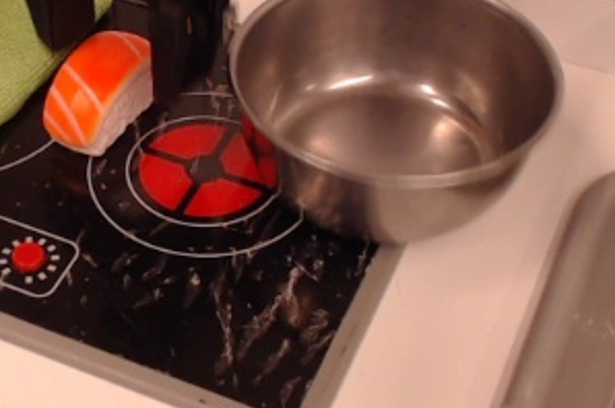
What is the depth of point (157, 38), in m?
0.452
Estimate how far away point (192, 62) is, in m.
0.475
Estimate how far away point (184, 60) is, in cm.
45.3
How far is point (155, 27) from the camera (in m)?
0.449
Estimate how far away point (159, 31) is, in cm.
44.9
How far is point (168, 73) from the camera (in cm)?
46.1
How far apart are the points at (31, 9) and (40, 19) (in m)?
0.005
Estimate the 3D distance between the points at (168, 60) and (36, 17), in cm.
6.6
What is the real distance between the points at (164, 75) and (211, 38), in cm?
2.4
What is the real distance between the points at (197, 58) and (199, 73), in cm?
0.8
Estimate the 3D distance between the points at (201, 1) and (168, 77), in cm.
3.5
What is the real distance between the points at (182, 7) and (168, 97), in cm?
4.5
